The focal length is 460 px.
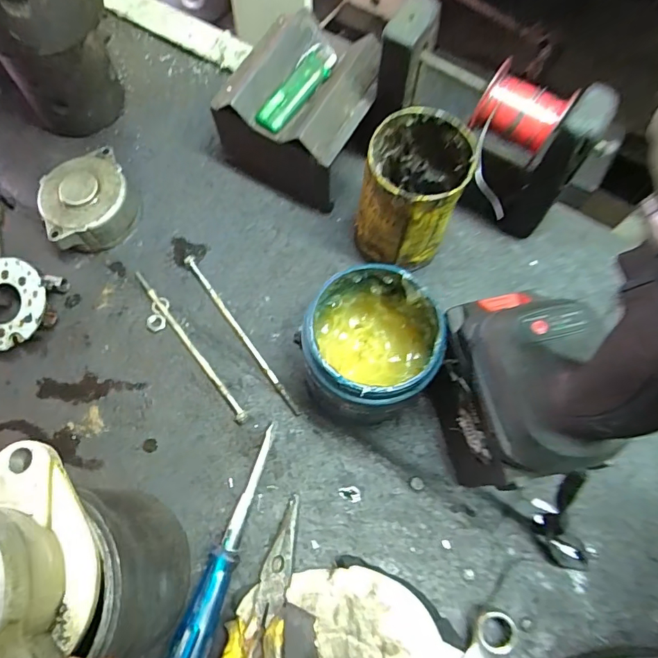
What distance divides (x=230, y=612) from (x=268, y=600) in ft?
0.10

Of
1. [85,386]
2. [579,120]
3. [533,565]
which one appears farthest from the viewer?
[85,386]

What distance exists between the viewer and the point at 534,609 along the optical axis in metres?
0.33

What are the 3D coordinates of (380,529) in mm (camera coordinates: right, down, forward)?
(37, 148, 344)

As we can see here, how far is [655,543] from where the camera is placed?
34.6 centimetres

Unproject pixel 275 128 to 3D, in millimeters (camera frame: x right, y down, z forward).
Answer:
(-44, -163, 372)

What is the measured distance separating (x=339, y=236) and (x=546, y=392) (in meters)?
0.24

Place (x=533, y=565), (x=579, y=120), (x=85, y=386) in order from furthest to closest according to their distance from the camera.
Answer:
(x=85, y=386), (x=533, y=565), (x=579, y=120)

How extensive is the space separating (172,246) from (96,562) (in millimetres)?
275

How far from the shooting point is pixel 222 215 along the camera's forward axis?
43.2cm

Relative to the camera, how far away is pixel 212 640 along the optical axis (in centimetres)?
30.4

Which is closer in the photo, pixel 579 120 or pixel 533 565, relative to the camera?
pixel 579 120

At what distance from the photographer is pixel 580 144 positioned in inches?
11.94

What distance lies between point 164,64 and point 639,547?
0.62 metres

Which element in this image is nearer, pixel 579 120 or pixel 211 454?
pixel 579 120

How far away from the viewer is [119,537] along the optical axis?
0.777 ft

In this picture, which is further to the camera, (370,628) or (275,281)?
(275,281)

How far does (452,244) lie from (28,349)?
388 millimetres

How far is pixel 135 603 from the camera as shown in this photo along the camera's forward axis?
23.3 centimetres

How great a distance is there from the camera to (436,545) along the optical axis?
34.2cm

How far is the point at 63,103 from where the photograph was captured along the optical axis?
420 millimetres

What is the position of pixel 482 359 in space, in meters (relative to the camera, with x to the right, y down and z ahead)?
(0.086, 0.017, 0.266)
